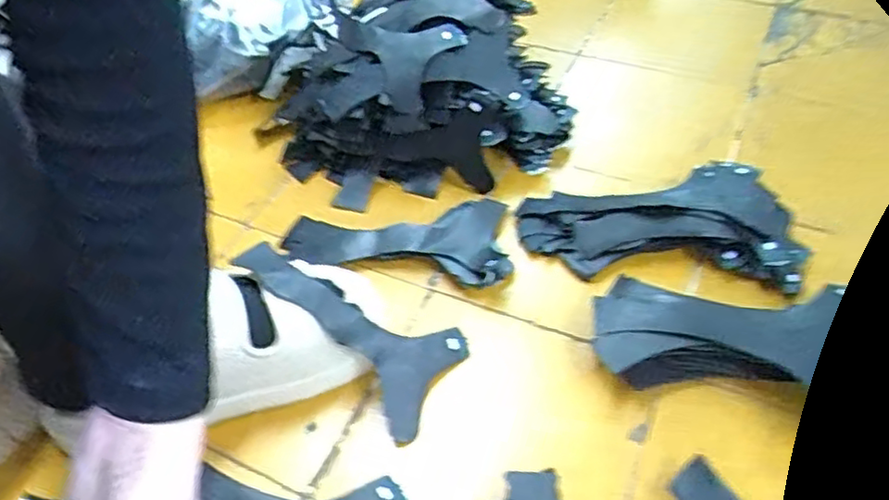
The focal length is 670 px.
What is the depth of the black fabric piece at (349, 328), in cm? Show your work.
Endpoints: (243, 252), (414, 438)
Actual span: about 19.1 cm
Span in pixels = sqrt((414 - 243)^2 + (438 - 252)^2) = 253 px
Depth = focal length * actual span / span in pixels = 670 * 19.1 / 253 = 50.6 cm
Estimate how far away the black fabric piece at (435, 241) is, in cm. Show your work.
Endpoints: (280, 247), (500, 225)
Actual span: about 20.0 cm
Span in pixels = sqrt((500 - 280)^2 + (247 - 225)^2) = 221 px
Depth = focal length * actual span / span in pixels = 670 * 20.0 / 221 = 60.6 cm
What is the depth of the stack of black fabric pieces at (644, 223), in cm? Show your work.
Endpoints: (516, 224), (810, 251)
Actual span: about 26.0 cm
Span in pixels = sqrt((810 - 516)^2 + (251 - 224)^2) = 295 px
Depth = focal length * actual span / span in pixels = 670 * 26.0 / 295 = 59.1 cm
